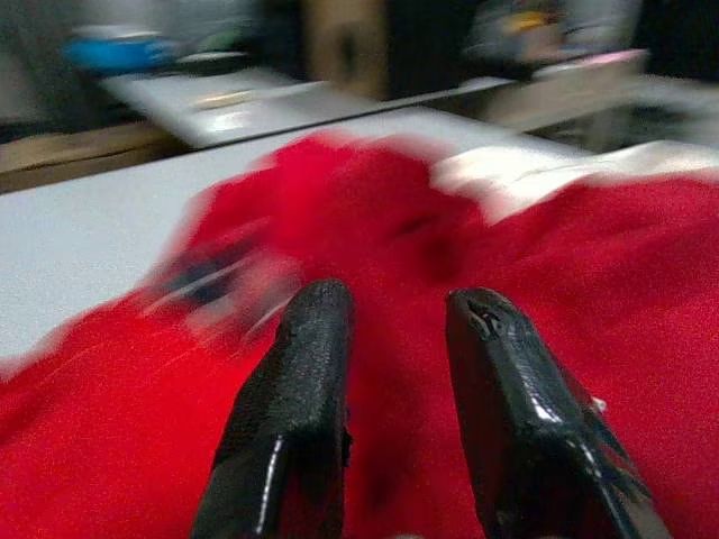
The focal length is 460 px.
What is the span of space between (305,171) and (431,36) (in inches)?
28.90

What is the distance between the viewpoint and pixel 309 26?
94.8 cm

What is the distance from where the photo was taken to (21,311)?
14.40 inches

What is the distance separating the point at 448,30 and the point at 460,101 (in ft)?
0.438

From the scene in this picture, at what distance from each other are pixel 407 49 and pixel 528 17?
1.116ft

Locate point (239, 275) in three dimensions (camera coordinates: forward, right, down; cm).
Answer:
(19.7, -5.3, 0.3)

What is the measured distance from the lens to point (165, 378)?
6.20 inches

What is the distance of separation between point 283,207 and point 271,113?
0.690 metres

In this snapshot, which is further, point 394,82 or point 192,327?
point 394,82

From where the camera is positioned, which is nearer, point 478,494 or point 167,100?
point 478,494

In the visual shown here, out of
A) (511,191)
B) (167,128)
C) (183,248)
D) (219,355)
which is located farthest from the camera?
(167,128)

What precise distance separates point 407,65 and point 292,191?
2.344 ft

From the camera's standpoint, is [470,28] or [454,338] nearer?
[454,338]

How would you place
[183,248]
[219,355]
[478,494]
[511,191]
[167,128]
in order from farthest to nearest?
[167,128] > [511,191] > [183,248] > [219,355] > [478,494]

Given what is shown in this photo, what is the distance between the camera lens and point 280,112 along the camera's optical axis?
85.2cm

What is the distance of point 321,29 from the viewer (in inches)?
36.11

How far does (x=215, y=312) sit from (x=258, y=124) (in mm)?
690

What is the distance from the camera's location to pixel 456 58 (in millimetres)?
890

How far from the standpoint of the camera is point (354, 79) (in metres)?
0.891

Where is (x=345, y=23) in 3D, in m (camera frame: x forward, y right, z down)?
(0.859, -0.033, -0.463)

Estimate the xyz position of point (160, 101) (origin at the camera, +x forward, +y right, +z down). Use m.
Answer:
(0.951, -0.422, -0.349)

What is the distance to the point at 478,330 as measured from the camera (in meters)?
0.075

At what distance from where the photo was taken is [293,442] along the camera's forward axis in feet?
0.186
